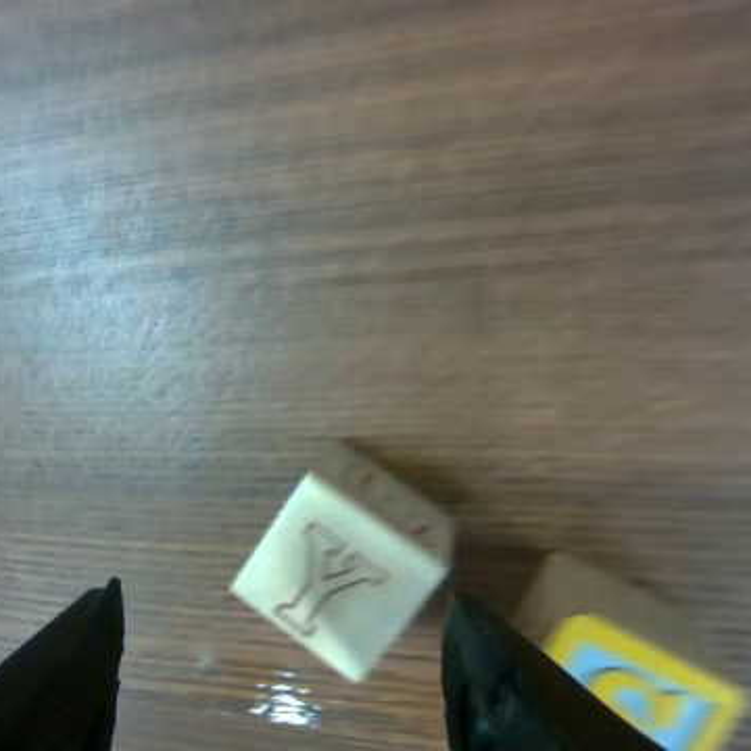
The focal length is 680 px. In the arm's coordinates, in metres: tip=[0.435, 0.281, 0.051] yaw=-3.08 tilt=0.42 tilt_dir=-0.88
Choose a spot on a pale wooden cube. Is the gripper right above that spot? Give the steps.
Pale wooden cube: pixel (345, 570)
Where the gripper would land: (328, 540)
Error right in the picture ≈ 0.004 m
Error up in the picture ≈ -0.006 m
Picture right, in the arm's axes = (cos(yaw), sin(yaw)) = (cos(-3.08), sin(-3.08)) = (-0.998, -0.062)
Picture up, in the arm's axes = (-sin(yaw), cos(yaw)) = (0.062, -0.998)
Move = error right × picture right + error up × picture up = 0.004 × (-0.998, -0.062) + (-0.006) × (0.062, -0.998) = (-0.004, 0.006) m
Target = tip + move = (0.435, 0.281) + (-0.004, 0.006) = (0.431, 0.287) m
Distance to move = √((-0.004)² + 0.006²) = 0.007 m
Lined up (within 0.02 m)? 0.007 < 0.02, so yes
